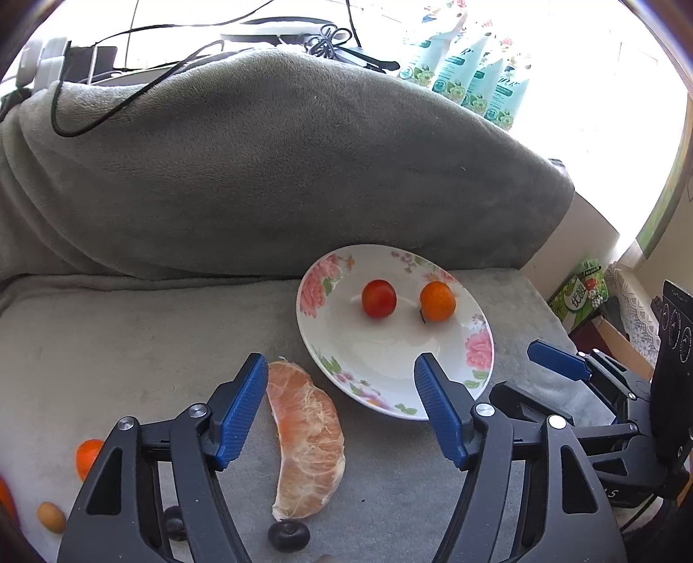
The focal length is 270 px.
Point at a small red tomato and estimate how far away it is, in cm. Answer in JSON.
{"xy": [379, 298], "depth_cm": 22.5}
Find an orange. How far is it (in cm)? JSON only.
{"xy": [436, 298], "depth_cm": 21.7}
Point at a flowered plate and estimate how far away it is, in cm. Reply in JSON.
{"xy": [367, 356], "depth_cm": 20.5}
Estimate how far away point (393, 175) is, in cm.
20.4
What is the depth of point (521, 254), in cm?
35.7
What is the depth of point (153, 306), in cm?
18.9
